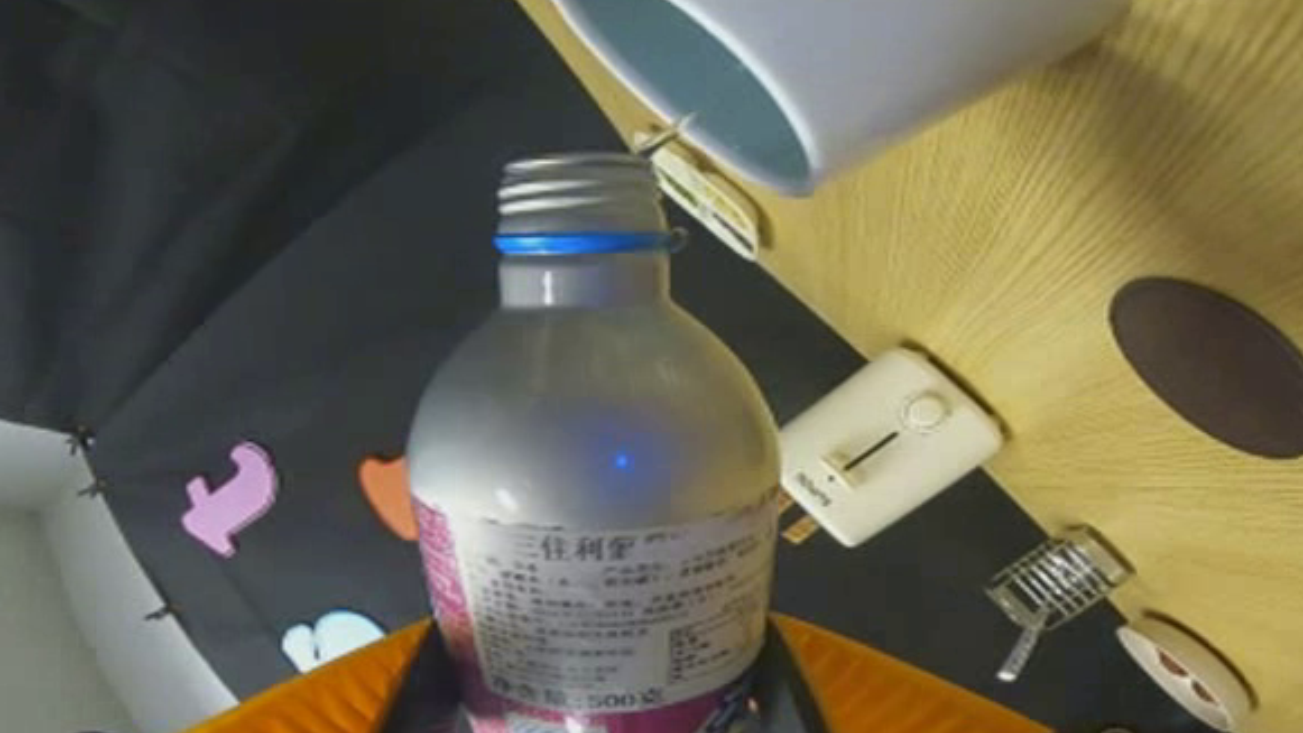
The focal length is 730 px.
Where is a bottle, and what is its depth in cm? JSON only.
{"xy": [588, 451], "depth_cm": 9.8}
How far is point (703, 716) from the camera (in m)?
0.114
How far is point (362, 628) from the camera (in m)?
0.826
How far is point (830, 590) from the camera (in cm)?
70.2
